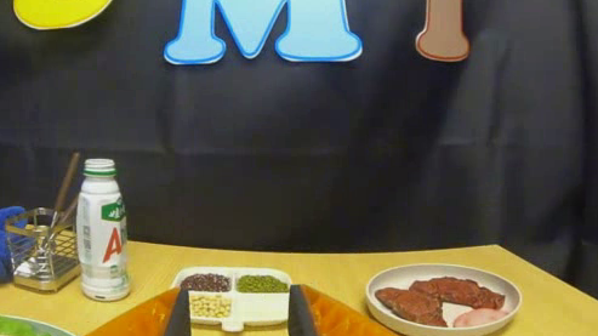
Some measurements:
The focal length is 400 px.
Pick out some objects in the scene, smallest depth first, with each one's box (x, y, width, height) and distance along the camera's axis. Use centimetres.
1. red meat slice: [375, 287, 71, 41]; 40.7 cm
2. red meat slice: [410, 277, 96, 32]; 43.4 cm
3. white divided tray: [172, 267, 120, 65]; 43.5 cm
4. white bottle: [76, 159, 54, 142]; 44.5 cm
5. metal wire basket: [5, 205, 74, 74]; 45.4 cm

